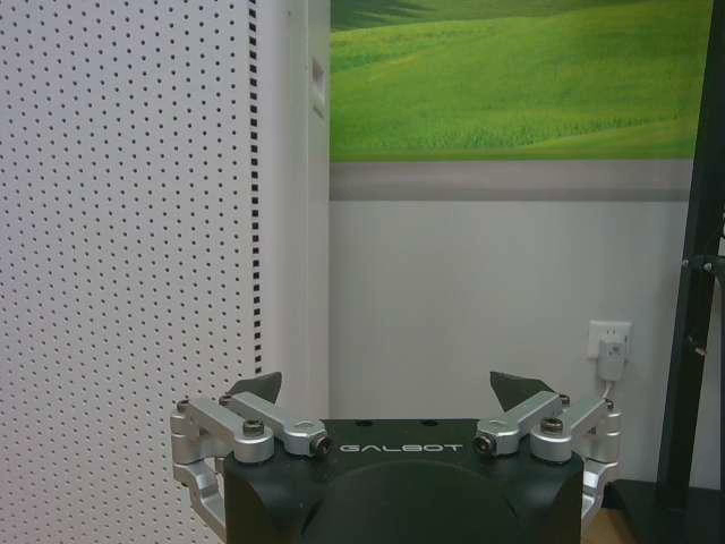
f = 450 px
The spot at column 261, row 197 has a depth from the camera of 494 millimetres.
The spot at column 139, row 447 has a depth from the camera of 549 millimetres.
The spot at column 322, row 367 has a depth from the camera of 751 millimetres.
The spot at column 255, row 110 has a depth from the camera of 487 millimetres.
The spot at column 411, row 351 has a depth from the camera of 1041 millimetres.
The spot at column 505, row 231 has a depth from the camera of 969 millimetres.
